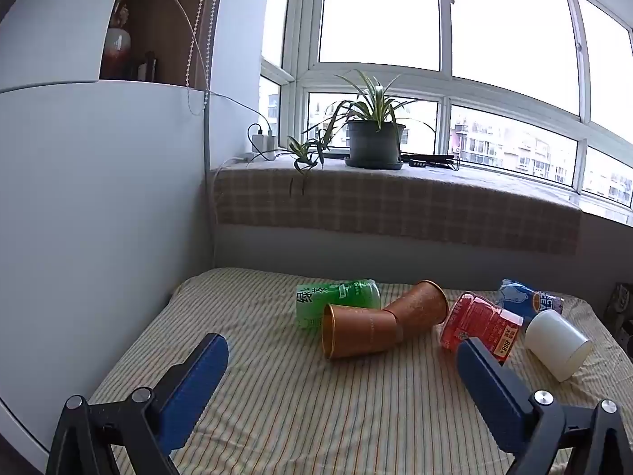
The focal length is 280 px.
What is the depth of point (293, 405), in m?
0.27
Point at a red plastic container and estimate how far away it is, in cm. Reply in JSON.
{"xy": [474, 316], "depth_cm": 30.6}
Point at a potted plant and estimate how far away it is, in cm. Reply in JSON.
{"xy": [369, 116], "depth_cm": 59.5}
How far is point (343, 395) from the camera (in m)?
0.28
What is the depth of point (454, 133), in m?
1.16
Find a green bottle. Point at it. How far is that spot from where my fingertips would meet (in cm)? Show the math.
Where the fingertips would meet: pixel (339, 332), depth ≈ 13.1 cm
Green bottle: pixel (362, 292), depth ≈ 37.6 cm
Forward = object depth − fingertip depth = 37.6 − 13.1 = 24.5 cm
Right of the fingertips ≈ 3.1 cm
Down from the fingertips ≈ 0.9 cm
Total distance = √(forward² + right² + down²) = √(24.5² + 3.1² + 0.9²) = 24.7 cm
